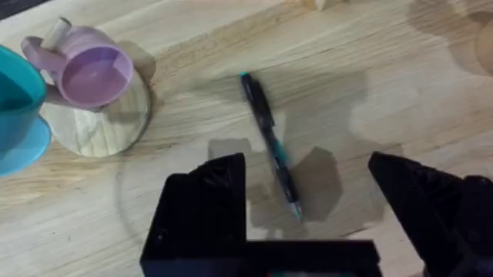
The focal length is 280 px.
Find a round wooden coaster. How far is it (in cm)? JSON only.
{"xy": [96, 134], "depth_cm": 26.7}
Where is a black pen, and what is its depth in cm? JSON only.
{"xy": [252, 88], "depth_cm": 26.1}
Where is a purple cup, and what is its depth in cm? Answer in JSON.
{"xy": [88, 65], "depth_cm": 23.3}
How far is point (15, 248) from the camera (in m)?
0.279
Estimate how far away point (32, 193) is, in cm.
27.8
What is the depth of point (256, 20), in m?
0.271
